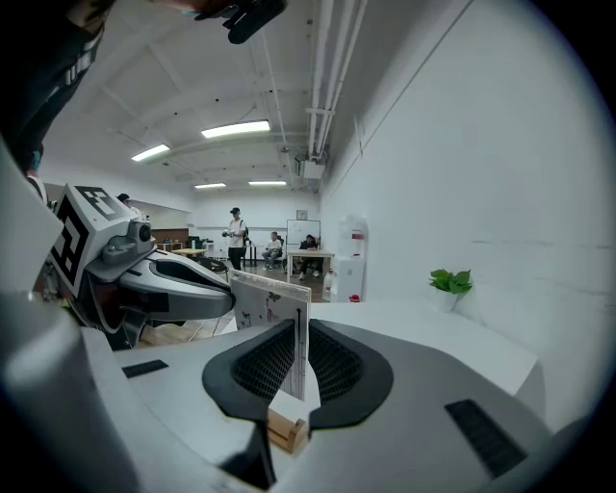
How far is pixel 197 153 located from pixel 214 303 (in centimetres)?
427.0

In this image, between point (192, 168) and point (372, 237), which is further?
point (192, 168)

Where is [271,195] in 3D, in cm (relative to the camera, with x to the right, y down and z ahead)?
(-114.9, -161.6, 447.2)

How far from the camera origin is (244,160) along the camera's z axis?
3200 millimetres

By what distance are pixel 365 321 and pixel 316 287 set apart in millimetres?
2370

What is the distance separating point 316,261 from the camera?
3.613 metres

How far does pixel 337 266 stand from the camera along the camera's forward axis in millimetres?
1469

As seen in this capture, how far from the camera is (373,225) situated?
4.103 feet

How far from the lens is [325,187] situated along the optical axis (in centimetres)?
341.0

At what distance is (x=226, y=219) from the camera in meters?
4.500

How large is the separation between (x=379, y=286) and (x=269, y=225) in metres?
3.966

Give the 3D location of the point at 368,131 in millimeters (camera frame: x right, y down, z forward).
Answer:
(618, -1176, 1203)

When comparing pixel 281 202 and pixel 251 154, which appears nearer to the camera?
pixel 251 154

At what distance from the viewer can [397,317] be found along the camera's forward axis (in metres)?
0.470

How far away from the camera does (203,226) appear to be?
4497 mm

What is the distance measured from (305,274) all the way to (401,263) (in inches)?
113.02

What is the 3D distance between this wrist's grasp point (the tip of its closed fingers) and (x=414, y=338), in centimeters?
46.3

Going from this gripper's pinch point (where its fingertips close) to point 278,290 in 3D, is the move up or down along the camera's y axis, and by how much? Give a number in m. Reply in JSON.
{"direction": "up", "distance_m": 0.018}

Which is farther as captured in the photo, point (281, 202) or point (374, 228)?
point (281, 202)

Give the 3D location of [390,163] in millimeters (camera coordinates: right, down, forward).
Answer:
(626, -631, 934)

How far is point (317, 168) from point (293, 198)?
174.1cm

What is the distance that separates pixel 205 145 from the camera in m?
2.487

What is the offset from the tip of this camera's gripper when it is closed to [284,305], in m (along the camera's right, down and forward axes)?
(-0.011, -0.006, 0.003)

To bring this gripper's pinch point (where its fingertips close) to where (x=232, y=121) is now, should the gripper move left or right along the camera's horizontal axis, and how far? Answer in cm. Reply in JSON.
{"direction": "left", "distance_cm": 140.3}

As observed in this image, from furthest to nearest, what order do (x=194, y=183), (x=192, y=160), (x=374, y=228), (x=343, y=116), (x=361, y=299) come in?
(x=194, y=183) > (x=192, y=160) > (x=343, y=116) > (x=361, y=299) > (x=374, y=228)

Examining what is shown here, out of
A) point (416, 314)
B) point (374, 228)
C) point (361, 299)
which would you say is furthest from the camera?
point (361, 299)

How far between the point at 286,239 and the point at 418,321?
13.323 feet
